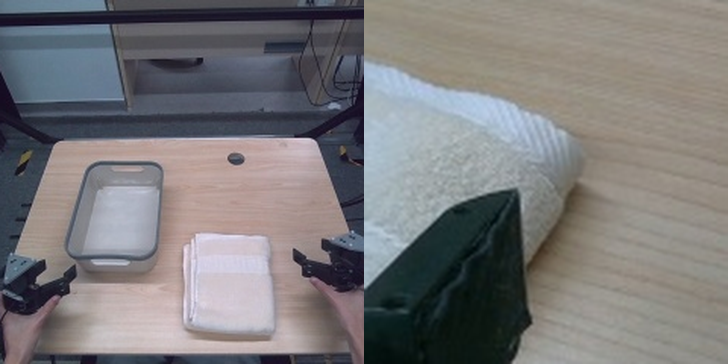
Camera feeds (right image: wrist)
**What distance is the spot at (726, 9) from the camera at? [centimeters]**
Roughly 24.2 cm

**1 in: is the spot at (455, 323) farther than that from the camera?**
Yes

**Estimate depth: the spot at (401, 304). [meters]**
Roughly 0.071 m

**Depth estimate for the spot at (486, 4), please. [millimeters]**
Roughly 285 mm

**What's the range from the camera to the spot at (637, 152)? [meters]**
Roughly 0.203 m

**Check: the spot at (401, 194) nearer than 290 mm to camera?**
Yes

